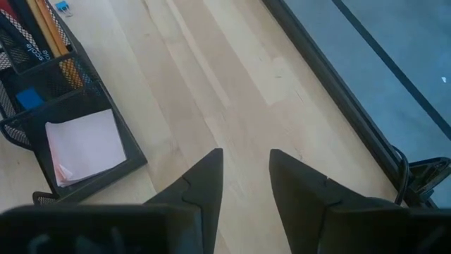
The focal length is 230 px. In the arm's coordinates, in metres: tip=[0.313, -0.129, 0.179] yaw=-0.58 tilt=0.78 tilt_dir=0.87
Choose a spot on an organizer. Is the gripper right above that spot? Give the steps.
Organizer: pixel (92, 106)
Where the gripper would land: (217, 202)
Gap right in the image ≈ -0.156 m
Gap up in the image ≈ 0.106 m
Image right, in the arm's axes = (cos(yaw), sin(yaw)) = (cos(-0.58), sin(-0.58)) = (0.836, -0.548)
Image up, in the arm's axes = (-sin(yaw), cos(yaw)) = (0.548, 0.836)
Move = gap right × image right + gap up × image up = -0.156 × (0.836, -0.548) + 0.106 × (0.548, 0.836) = (-0.072, 0.174) m
Goal = tip + move = (0.313, -0.129) + (-0.072, 0.174) = (0.241, 0.045) m
Distance to move = √((-0.072)² + 0.174²) = 0.188 m
Lined up (within 0.02 m)? 0.188 ≥ 0.02, so no
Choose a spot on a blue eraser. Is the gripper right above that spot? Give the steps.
Blue eraser: pixel (30, 97)
Where the gripper would land: (217, 202)
Gap right in the image ≈ -0.226 m
Gap up in the image ≈ 0.111 m
Image right, in the arm's axes = (cos(yaw), sin(yaw)) = (cos(-0.58), sin(-0.58)) = (0.836, -0.548)
Image up, in the arm's axes = (-sin(yaw), cos(yaw)) = (0.548, 0.836)
Move = gap right × image right + gap up × image up = -0.226 × (0.836, -0.548) + 0.111 × (0.548, 0.836) = (-0.128, 0.217) m
Goal = tip + move = (0.313, -0.129) + (-0.128, 0.217) = (0.185, 0.088) m
Distance to move = √((-0.128)² + 0.217²) = 0.252 m
Lined up (within 0.02 m)? 0.252 ≥ 0.02, so no
